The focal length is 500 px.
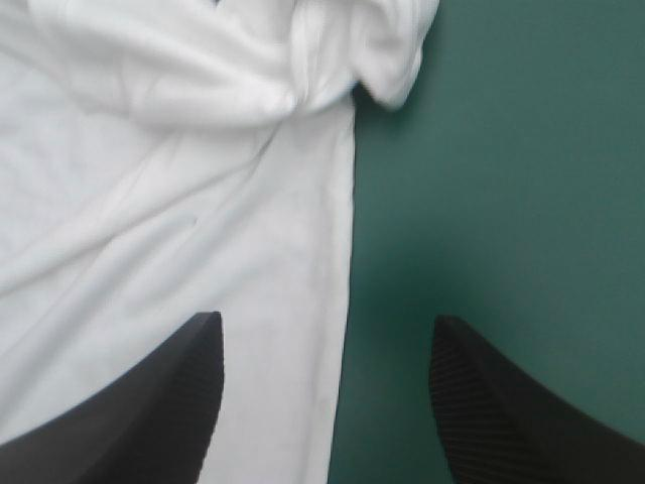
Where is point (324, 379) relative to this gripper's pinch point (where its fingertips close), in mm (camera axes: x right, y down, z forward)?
(0, 42, 107)

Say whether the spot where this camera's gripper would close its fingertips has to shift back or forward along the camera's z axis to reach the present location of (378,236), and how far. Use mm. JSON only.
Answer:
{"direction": "forward", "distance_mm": 107}

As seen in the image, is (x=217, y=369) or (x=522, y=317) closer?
(x=217, y=369)

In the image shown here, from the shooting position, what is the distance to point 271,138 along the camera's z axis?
24.3 centimetres

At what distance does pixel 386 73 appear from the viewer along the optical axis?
223 mm

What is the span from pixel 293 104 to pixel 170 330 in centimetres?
12.4

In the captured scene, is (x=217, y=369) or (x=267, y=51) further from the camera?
(x=267, y=51)

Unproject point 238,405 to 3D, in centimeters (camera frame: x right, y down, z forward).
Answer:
(-3.9, 8.8, 23.5)

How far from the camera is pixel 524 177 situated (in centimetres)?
21.9

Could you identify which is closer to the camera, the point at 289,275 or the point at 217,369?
the point at 217,369

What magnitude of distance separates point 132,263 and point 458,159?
0.16 meters

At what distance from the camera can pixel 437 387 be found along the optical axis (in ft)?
0.37

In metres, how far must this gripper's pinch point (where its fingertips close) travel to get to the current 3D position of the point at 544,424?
0.06

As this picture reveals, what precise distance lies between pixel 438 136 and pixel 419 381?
110 mm

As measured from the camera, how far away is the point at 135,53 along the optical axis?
9.66 inches

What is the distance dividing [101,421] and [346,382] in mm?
168

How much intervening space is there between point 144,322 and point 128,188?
6.7cm

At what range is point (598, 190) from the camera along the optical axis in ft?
0.70

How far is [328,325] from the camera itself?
223mm

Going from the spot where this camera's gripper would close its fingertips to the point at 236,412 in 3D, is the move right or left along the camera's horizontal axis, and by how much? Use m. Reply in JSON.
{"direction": "left", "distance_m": 0.041}

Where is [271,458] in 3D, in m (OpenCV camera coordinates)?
(-0.023, 0.110, 0.231)

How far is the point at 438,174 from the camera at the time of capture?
22.6cm

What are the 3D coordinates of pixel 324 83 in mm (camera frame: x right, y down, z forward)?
(1, -64, 235)

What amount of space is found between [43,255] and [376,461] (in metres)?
0.18

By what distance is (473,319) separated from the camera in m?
0.22
